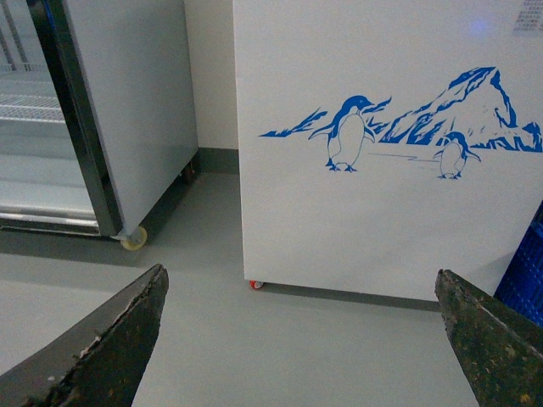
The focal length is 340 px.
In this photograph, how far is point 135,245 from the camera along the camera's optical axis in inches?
39.55

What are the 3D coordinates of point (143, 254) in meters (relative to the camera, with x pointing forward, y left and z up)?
(1.014, 0.383, -0.139)

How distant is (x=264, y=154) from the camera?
545mm

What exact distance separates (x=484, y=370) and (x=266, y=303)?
73.9cm

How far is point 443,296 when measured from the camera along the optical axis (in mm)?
97

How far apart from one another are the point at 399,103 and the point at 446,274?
433 mm

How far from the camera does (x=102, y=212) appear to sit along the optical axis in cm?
71.6

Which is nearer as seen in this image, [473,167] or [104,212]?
[473,167]

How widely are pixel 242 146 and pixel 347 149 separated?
165mm

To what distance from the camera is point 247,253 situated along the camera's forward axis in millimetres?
639

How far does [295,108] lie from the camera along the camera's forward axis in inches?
19.38

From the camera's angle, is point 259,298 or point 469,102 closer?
point 469,102

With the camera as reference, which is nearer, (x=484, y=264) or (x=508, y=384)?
(x=508, y=384)

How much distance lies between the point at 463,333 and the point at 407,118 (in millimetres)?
452

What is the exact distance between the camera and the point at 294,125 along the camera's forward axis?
1.679ft

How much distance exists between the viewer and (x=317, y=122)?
505 millimetres

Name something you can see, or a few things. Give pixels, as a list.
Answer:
- tall grey upright cabinet [128,111]

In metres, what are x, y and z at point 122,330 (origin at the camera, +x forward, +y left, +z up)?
(0.075, 0.033, -0.027)
